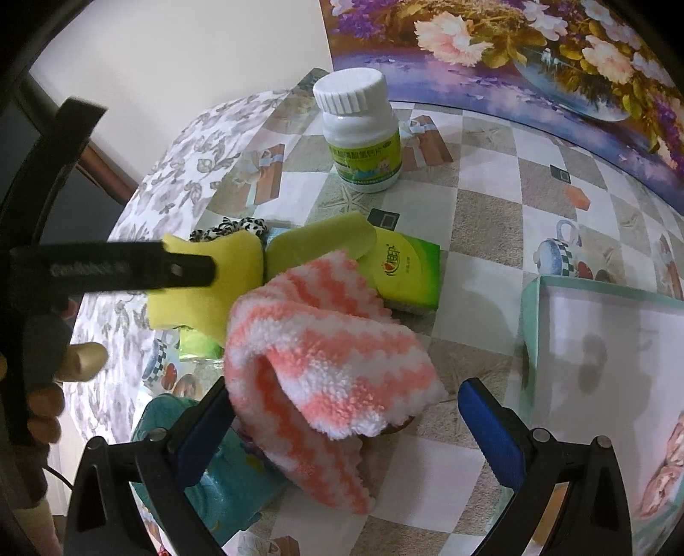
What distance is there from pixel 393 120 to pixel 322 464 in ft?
0.74

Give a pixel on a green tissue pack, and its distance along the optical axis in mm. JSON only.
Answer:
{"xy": [406, 269], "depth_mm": 159}

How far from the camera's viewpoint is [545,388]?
0.447 ft

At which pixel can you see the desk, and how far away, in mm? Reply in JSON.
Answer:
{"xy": [483, 213], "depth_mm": 192}

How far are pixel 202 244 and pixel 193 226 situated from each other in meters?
0.14

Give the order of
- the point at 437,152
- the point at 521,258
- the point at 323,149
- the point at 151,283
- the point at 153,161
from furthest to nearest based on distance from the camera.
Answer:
the point at 153,161
the point at 323,149
the point at 437,152
the point at 521,258
the point at 151,283

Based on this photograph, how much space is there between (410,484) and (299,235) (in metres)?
0.18

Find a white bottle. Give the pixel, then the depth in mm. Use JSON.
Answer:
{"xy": [359, 133], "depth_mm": 159}

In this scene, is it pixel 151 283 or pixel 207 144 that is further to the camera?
pixel 207 144

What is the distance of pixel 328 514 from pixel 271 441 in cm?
10.9

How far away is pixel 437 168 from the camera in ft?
0.71

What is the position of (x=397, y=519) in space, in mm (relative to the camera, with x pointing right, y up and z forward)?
(35, -151, 134)

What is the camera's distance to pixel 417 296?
0.513ft

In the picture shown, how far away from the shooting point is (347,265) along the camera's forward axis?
0.14 metres

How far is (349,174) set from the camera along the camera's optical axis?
20.1cm

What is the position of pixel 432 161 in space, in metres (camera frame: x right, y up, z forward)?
(0.084, 0.136, 0.221)

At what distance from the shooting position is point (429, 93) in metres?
0.24

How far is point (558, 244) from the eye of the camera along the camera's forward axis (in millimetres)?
167

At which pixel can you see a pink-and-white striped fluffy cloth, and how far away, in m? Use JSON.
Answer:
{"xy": [324, 363], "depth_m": 0.078}

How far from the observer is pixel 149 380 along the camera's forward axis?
204mm

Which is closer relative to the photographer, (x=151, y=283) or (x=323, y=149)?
(x=151, y=283)
